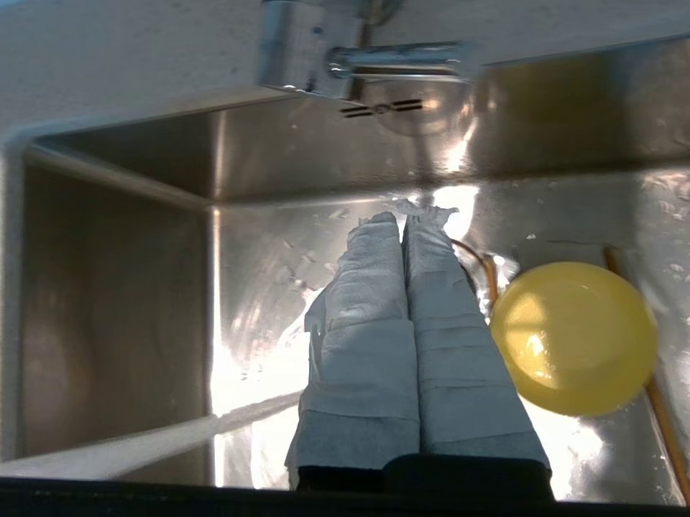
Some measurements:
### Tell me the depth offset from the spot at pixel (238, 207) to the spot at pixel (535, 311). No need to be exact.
-130 mm.

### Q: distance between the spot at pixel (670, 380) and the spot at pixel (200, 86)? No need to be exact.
408 mm.

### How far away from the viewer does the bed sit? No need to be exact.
This image doesn't seem to have a bed in it.

